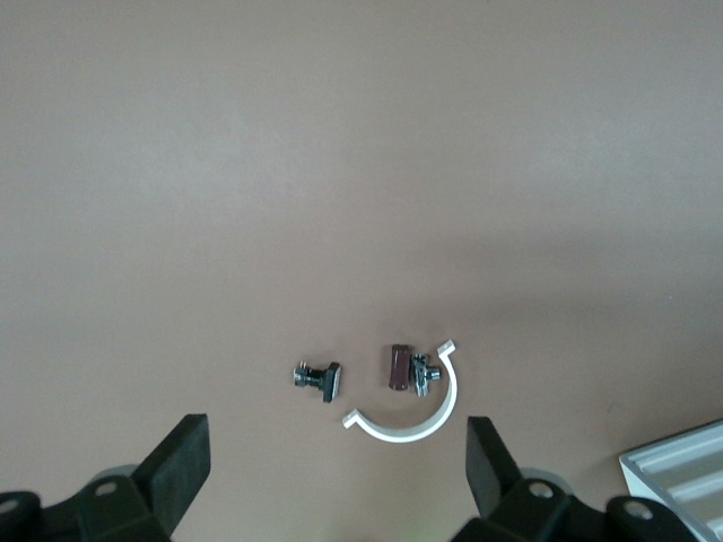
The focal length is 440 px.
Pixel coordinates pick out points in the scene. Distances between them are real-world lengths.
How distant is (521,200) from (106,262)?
588 mm

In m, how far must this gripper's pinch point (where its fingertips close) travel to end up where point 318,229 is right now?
0.467

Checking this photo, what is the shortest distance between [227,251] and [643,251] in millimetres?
590

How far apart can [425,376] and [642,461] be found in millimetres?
354

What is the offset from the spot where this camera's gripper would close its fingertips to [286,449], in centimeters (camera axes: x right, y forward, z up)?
(-11.0, 50.4, -20.4)

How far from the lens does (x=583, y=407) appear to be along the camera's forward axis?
0.660 meters

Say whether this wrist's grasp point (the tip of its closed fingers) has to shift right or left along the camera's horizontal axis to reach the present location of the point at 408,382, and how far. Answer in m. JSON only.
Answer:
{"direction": "right", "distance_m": 0.072}

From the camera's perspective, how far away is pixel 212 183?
597mm

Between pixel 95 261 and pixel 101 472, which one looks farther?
pixel 101 472

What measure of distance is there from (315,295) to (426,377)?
19.9cm

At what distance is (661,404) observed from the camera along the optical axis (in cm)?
66.2

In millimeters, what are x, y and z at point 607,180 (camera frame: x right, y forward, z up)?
(335, 601, 133)

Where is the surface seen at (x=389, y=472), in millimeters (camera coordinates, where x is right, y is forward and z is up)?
(37, 676, -305)

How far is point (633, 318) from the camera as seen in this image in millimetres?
637

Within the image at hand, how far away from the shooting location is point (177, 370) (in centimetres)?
64.4

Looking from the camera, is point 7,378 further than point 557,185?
Yes

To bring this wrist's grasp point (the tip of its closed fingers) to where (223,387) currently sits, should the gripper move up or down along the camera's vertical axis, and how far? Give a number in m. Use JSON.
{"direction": "down", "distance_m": 0.104}

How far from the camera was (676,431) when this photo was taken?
670mm

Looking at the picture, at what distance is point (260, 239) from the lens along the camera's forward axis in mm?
612

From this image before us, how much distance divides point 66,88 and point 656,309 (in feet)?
2.876

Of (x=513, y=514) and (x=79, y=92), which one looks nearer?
(x=513, y=514)

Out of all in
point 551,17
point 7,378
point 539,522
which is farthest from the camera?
point 7,378

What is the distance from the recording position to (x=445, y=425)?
2.173 feet

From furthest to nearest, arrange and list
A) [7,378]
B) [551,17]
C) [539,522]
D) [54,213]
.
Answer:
[7,378]
[54,213]
[551,17]
[539,522]

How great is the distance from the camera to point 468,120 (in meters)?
0.587

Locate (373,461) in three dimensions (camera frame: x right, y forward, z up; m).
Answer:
(0.013, 0.672, -0.286)

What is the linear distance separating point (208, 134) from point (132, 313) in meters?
0.277
